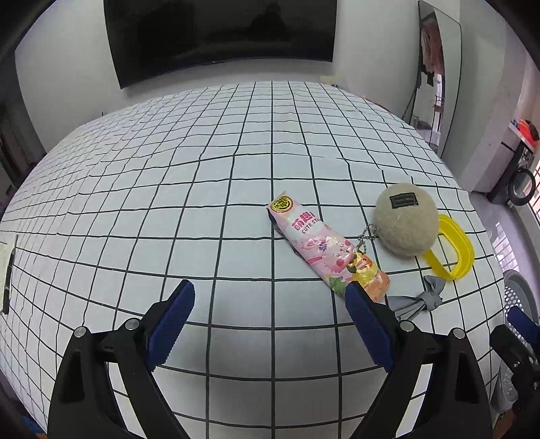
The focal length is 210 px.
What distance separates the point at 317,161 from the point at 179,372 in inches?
10.20

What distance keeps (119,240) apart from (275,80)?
4.307ft

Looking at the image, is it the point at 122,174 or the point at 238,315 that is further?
the point at 122,174

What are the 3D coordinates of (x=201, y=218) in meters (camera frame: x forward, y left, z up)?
(0.196, 0.068, 0.007)

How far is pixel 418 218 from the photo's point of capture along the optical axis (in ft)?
0.45

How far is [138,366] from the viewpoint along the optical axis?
0.148ft

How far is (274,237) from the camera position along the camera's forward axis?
183 mm

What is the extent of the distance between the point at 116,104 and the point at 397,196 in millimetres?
1807

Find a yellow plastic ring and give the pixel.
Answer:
(452,250)

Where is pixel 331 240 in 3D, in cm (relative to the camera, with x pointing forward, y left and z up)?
(15.4, -4.7, -1.1)

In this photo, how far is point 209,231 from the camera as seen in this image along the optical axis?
18.7 cm

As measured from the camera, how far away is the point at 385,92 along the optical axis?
3.465 ft

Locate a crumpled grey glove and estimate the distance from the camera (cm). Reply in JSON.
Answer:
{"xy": [418, 299], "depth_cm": 13.0}

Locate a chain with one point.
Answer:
(362, 237)

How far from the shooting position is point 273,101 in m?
0.38

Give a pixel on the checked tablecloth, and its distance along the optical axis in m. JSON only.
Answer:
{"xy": [168, 188], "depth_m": 0.224}

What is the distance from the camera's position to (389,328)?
68 millimetres

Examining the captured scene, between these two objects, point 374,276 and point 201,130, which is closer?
point 374,276

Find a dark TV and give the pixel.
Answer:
(219,34)

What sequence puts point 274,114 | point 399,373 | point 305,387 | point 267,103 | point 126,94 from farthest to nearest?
point 126,94 → point 267,103 → point 274,114 → point 305,387 → point 399,373

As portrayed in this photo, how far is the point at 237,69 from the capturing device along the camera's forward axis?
1.00 metres

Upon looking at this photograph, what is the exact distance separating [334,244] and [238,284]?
0.263ft

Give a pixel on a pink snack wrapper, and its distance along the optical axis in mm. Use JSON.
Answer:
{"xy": [323, 250], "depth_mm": 153}
